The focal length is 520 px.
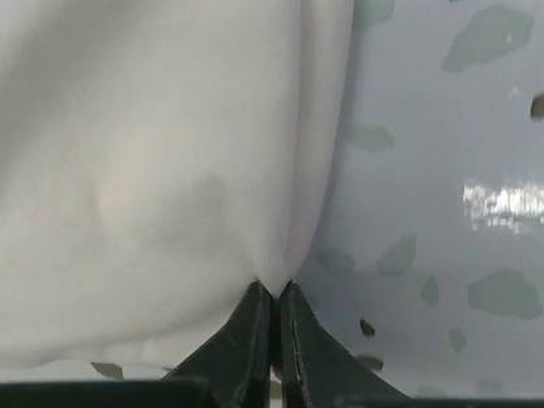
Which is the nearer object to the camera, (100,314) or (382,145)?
(382,145)

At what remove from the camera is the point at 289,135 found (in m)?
0.128

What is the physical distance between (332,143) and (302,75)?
18 millimetres

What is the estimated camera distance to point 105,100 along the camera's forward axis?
139 mm

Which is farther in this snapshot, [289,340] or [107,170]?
[107,170]

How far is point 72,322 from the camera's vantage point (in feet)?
0.505

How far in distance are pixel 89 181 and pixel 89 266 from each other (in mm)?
25

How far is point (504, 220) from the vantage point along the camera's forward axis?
130mm

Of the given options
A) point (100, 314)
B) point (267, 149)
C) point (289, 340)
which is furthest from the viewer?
point (100, 314)

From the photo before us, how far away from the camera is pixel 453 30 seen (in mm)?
119

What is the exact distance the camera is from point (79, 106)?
0.141m

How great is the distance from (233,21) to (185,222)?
0.173 ft

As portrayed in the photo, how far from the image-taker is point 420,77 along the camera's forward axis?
0.124 meters

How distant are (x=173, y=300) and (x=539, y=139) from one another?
0.105 meters

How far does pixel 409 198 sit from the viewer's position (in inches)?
5.27

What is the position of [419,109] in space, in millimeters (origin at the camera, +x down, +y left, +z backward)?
(-23, -36, -127)

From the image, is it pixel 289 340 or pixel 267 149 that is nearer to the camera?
pixel 289 340

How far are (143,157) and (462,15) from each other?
86 mm

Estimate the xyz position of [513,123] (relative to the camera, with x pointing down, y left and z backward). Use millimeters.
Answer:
(-19, -58, -122)

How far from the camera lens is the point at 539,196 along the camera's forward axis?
12.6cm

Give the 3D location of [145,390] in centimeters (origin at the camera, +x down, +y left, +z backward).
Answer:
(1.2, 0.8, -3.3)

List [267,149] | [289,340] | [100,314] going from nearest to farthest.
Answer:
[289,340], [267,149], [100,314]

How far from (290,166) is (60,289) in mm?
80
